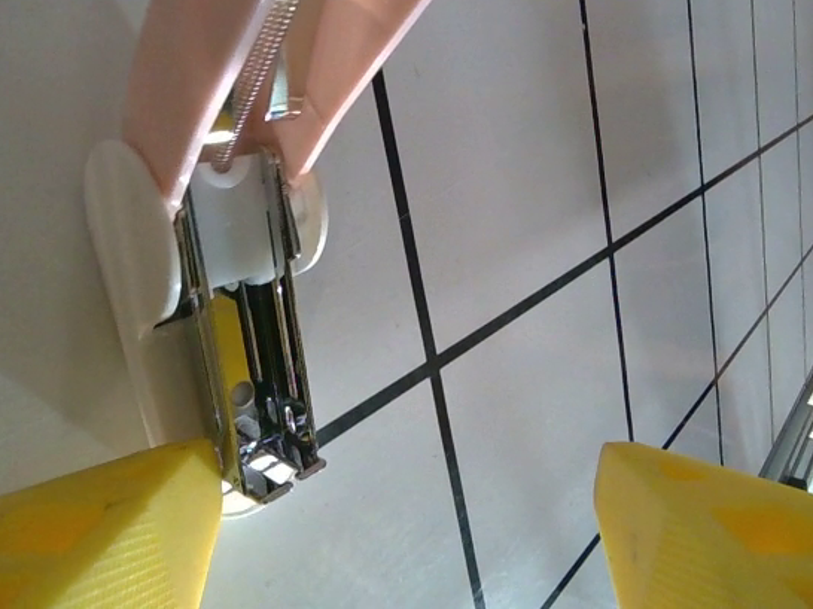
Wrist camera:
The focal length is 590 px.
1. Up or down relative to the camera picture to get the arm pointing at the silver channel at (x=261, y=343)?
Direction: up.
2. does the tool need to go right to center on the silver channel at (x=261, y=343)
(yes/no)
No.
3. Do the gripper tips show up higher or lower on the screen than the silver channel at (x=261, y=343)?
In the image, the gripper tips appear lower than the silver channel at (x=261, y=343).
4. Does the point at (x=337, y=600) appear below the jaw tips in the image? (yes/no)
Yes.
